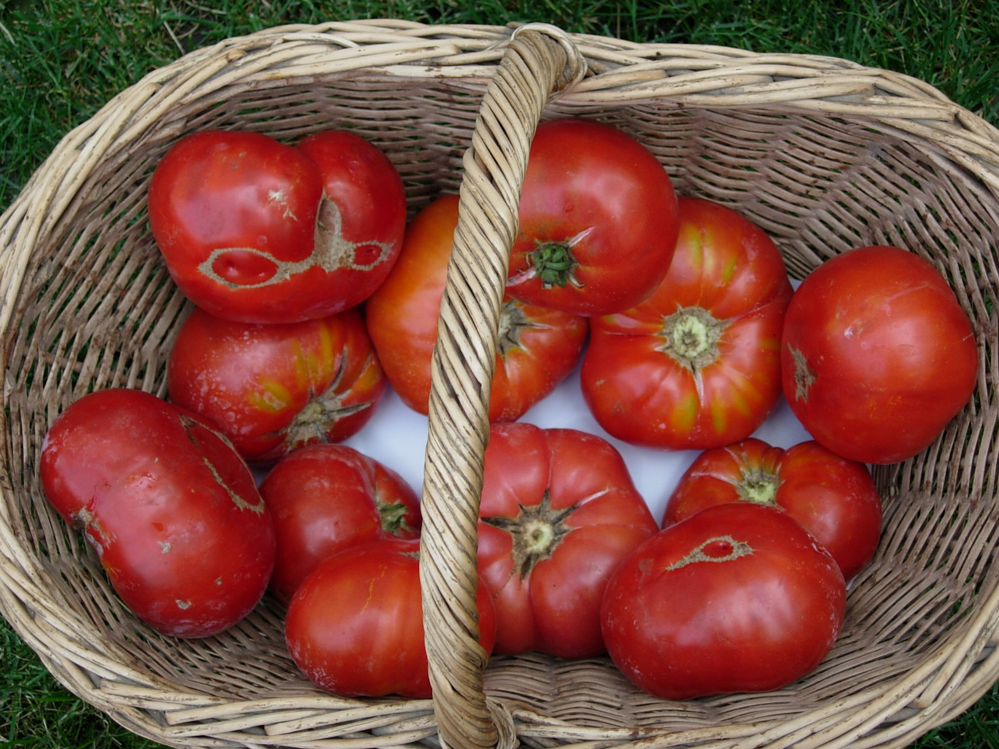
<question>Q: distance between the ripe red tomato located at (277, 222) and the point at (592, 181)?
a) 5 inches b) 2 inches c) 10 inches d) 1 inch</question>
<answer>a</answer>
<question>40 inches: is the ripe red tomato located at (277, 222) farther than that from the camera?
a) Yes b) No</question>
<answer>b</answer>
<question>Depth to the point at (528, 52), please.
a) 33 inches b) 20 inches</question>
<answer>b</answer>
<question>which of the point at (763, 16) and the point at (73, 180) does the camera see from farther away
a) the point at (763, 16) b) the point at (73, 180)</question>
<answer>a</answer>
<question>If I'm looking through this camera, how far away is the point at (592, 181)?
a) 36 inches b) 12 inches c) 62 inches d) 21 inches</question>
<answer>d</answer>
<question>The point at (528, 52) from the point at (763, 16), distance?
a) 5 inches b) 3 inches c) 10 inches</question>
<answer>c</answer>
